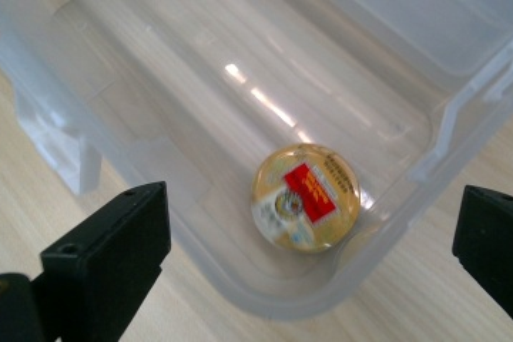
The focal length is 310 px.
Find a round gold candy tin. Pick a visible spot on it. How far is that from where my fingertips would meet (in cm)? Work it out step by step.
Where the fingertips would meet: at (304, 188), depth ≈ 11.2 cm
Round gold candy tin: at (304, 188), depth ≈ 19.1 cm
Forward = object depth - fingertip depth = 19.1 - 11.2 = 7.9 cm
Right of the fingertips ≈ 0.6 cm
Down from the fingertips ≈ 0.5 cm
Straight-line distance = sqrt(forward^2 + right^2 + down^2) = sqrt(7.9^2 + 0.6^2 + 0.5^2) = 7.9 cm
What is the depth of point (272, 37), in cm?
26.3
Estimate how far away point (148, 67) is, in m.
0.255
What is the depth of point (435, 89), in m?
0.250
